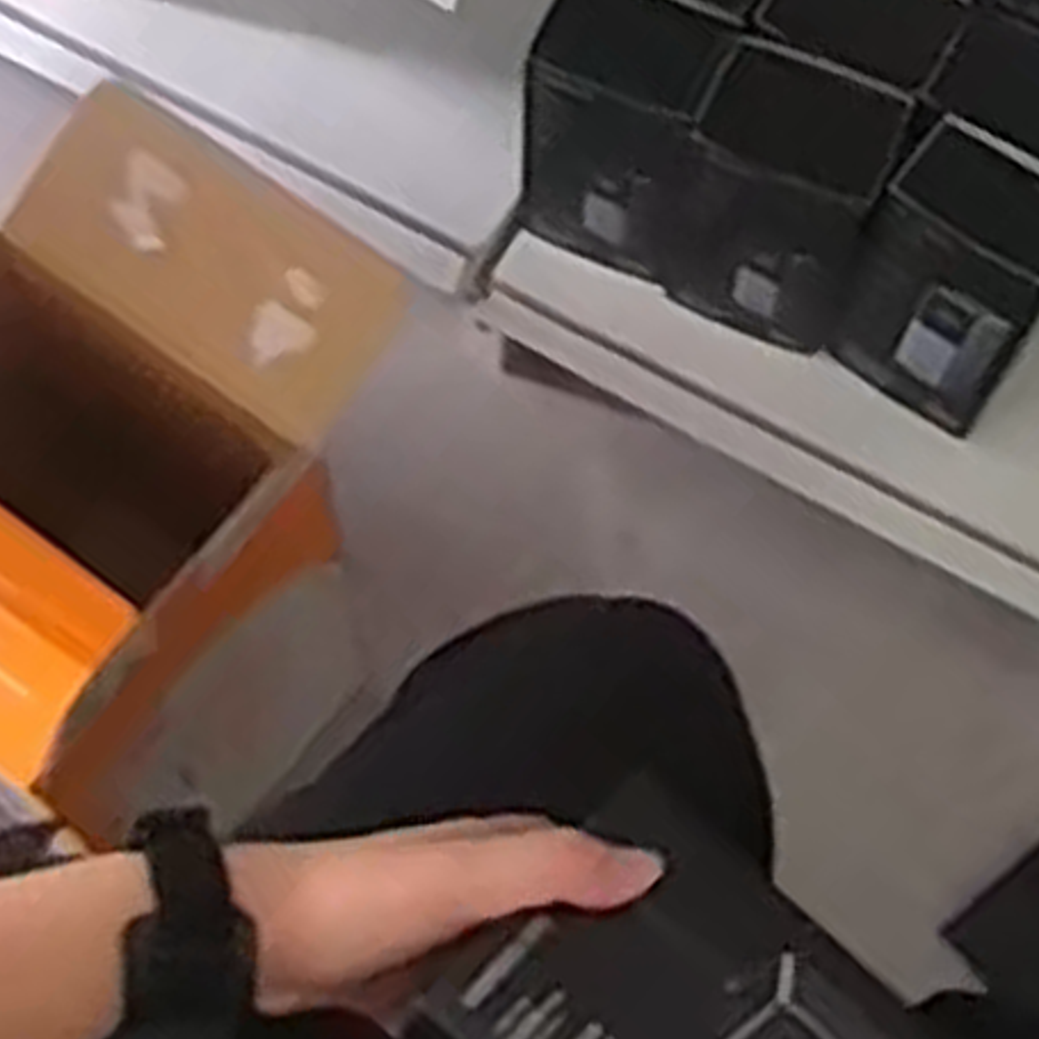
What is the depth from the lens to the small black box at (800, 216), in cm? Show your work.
Edge pixels: (829, 69), (724, 324)
True span across the line of sight ≈ 15.5 cm
Span in pixels = √((829 − 724)² + (324 − 69)²) = 276 px
Focal length ≈ 1830 px
Distance = focal length × true span ÷ span in pixels = 1830 × 15.5 ÷ 276 = 102.8 cm
